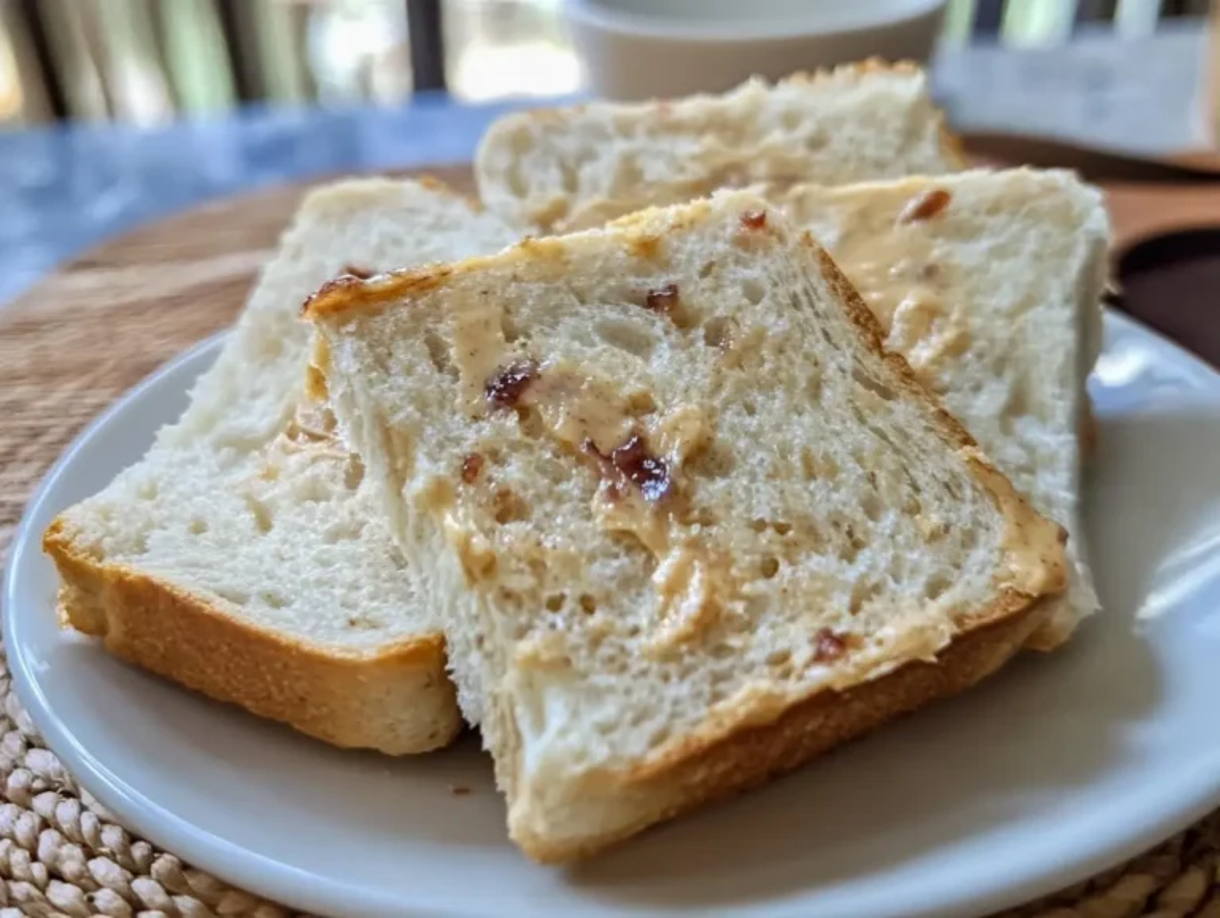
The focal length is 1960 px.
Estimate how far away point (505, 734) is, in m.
0.286
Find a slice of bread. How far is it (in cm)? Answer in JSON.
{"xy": [675, 510], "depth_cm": 30.4}
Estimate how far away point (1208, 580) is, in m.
0.324
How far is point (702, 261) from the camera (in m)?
0.340
